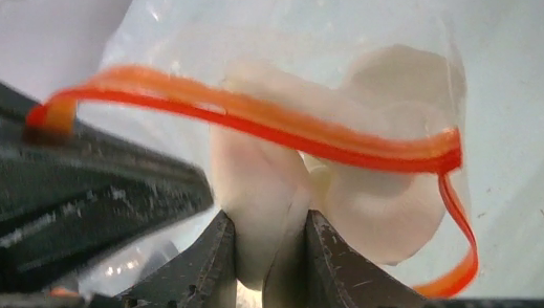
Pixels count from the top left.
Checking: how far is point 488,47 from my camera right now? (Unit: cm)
32.2 centimeters
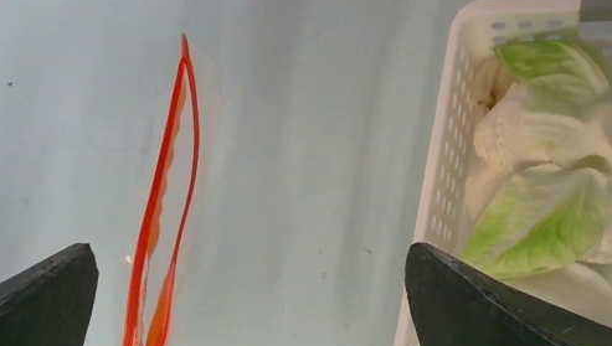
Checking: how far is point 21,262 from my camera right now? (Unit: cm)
52.8 centimeters
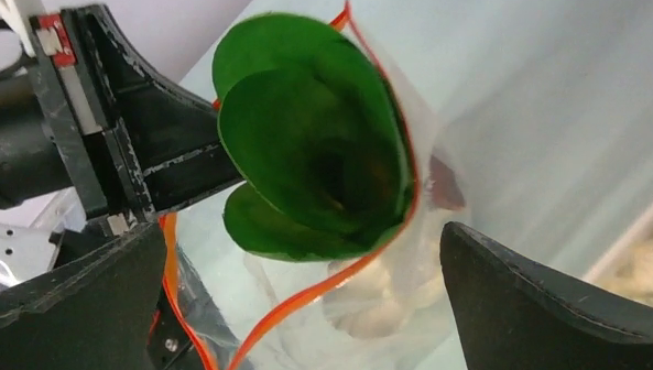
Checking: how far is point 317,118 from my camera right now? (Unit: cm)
22.0 centimeters
